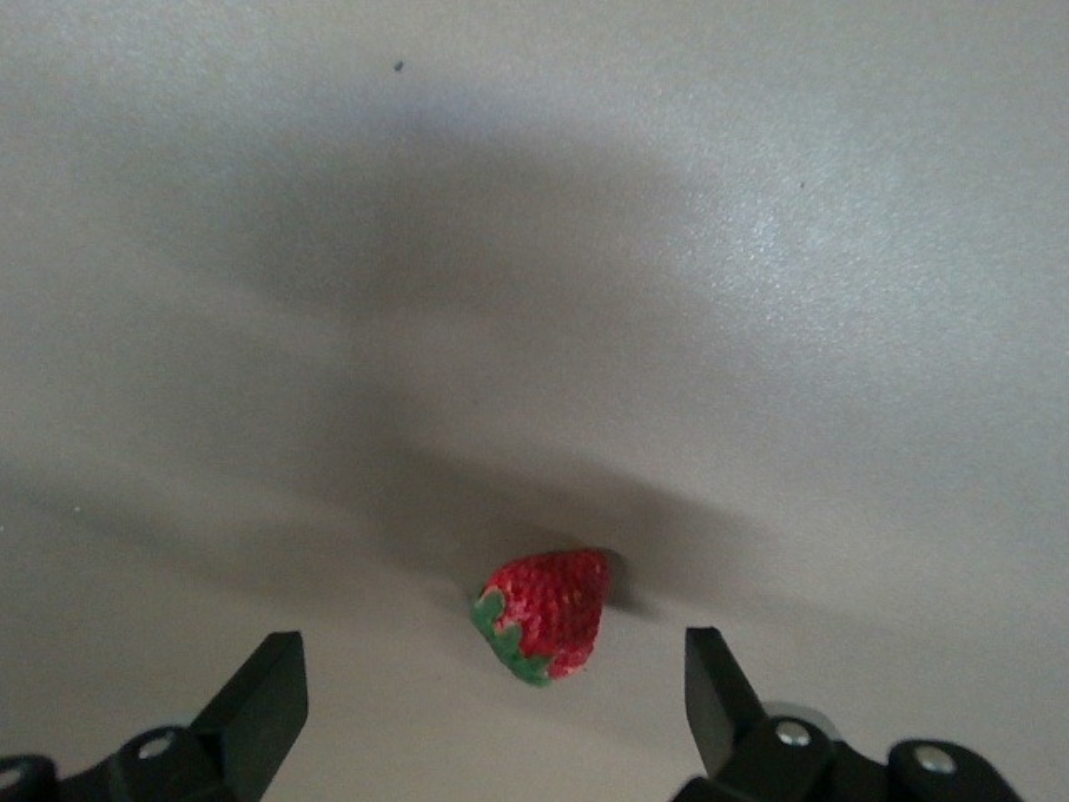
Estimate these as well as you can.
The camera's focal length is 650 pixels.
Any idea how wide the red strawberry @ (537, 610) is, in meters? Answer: Roughly 0.032 meters.
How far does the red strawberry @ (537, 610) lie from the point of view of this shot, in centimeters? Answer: I'd estimate 15.5 centimeters.
